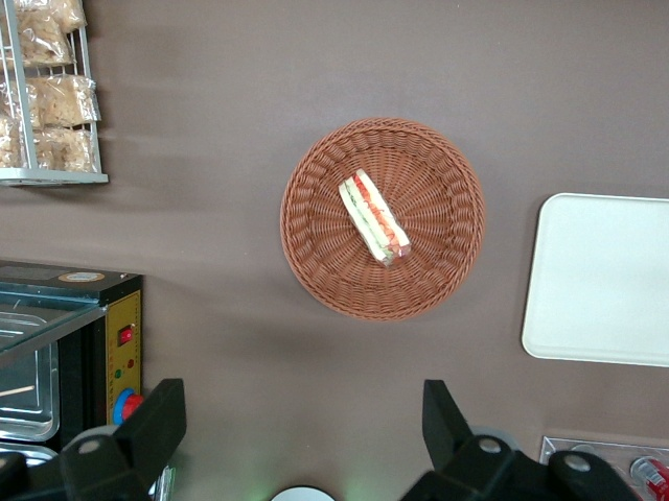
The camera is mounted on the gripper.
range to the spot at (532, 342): 26 inches
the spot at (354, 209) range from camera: 23 inches
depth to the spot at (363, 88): 24 inches
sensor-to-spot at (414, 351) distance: 26 inches
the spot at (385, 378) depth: 27 inches
